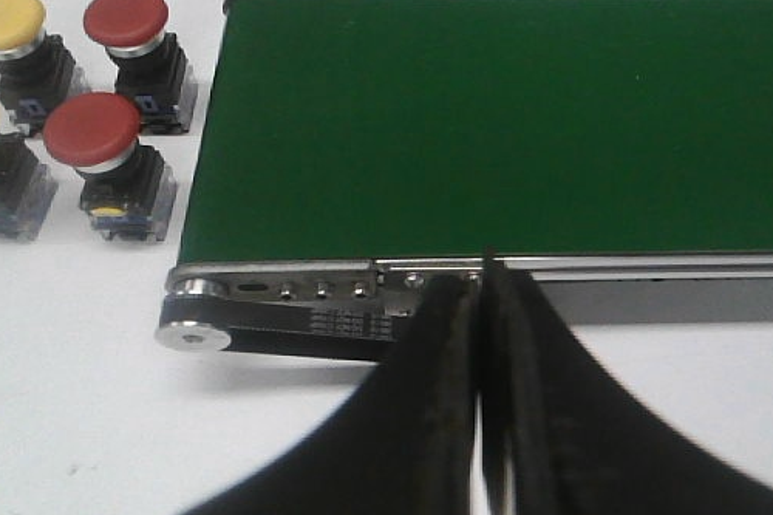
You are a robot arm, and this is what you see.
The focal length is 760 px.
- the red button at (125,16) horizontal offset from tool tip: left by 164 mm
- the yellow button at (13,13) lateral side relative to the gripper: left
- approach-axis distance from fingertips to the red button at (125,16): 274 mm
